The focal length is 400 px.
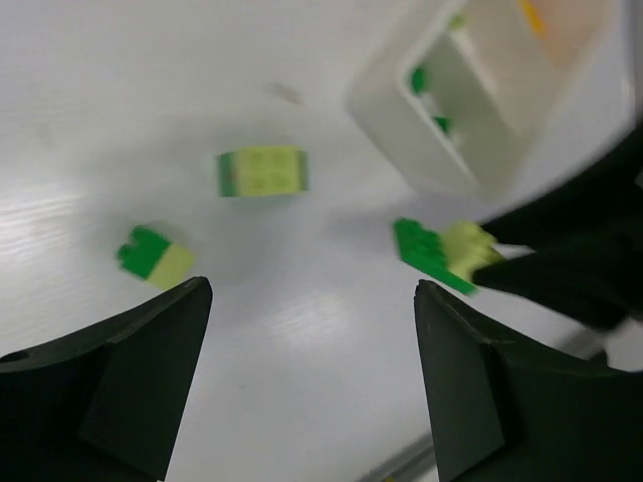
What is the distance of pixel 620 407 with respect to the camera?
4.6cm

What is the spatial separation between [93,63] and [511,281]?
11.95 inches

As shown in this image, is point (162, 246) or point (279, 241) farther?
point (279, 241)

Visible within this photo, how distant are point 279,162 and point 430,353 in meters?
0.180

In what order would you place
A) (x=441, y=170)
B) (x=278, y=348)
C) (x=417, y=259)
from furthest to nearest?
(x=278, y=348) > (x=441, y=170) > (x=417, y=259)

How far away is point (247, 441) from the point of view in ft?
1.123

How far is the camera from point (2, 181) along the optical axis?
0.802 ft

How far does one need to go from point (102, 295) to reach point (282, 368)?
160 millimetres

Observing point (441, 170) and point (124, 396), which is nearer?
point (124, 396)

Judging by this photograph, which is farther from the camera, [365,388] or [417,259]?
[365,388]

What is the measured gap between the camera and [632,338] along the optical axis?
0.672 metres

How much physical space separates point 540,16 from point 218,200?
40.0 centimetres

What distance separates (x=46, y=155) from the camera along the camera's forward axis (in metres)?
0.255

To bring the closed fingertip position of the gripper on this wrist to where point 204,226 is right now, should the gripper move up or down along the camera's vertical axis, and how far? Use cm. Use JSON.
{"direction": "up", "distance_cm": 3.1}

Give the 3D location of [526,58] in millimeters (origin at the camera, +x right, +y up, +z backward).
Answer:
(204, 185, -389)

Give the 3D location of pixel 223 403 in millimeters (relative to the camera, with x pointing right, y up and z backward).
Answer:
(-82, -133, -329)

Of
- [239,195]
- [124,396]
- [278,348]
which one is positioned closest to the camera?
[124,396]

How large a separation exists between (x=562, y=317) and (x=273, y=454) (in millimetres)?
459

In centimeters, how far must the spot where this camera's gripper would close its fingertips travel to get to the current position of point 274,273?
19.5

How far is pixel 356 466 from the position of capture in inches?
15.98

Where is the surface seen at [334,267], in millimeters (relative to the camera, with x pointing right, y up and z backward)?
(12, -22, -371)

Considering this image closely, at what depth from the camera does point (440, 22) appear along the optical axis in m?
0.285

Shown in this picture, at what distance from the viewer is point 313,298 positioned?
14.29 inches

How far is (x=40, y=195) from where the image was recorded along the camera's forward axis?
255mm

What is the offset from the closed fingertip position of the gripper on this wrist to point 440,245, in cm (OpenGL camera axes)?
(8.1, 1.6, -9.9)

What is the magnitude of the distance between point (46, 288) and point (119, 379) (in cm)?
22.3

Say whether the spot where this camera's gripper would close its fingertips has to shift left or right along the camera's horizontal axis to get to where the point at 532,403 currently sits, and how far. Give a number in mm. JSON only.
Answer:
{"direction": "right", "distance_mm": 38}
